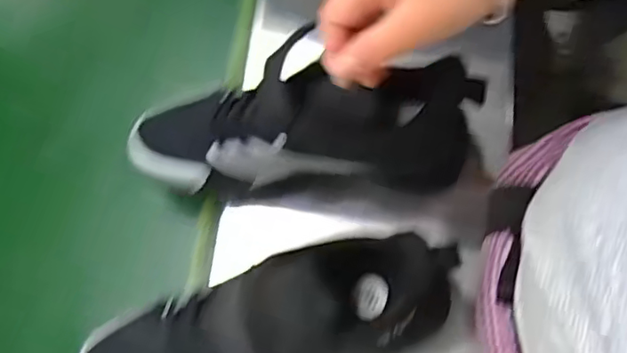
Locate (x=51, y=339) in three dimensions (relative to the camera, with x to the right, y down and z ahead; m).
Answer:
(-0.226, 0.141, 0.516)

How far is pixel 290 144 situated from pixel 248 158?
3.3cm

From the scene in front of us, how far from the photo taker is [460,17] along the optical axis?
30.9cm

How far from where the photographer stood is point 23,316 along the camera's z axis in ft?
1.695

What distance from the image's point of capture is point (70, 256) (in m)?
0.543

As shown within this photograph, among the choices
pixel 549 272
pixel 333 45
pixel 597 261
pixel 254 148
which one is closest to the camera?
pixel 597 261

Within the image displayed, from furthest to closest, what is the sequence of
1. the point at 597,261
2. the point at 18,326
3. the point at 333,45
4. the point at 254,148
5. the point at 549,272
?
the point at 18,326, the point at 254,148, the point at 333,45, the point at 549,272, the point at 597,261

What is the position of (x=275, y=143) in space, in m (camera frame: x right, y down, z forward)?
(-0.027, -0.023, 0.415)

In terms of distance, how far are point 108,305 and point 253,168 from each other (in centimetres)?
21.5

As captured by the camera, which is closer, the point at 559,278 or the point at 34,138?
the point at 559,278

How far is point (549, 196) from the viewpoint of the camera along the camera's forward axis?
0.314m

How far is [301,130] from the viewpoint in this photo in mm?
409

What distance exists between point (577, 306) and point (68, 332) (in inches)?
16.92

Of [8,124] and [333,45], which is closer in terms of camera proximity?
[333,45]

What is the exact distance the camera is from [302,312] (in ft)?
1.256

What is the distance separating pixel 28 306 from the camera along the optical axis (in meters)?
0.520

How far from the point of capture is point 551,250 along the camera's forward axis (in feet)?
0.946

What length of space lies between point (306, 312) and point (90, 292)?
0.251 metres

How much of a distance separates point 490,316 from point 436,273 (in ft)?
0.193

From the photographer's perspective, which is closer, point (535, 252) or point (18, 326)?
point (535, 252)

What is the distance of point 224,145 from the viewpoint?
1.430 ft

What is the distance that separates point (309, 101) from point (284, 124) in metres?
0.027

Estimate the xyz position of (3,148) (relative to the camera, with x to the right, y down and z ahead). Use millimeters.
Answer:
(-276, -25, 533)
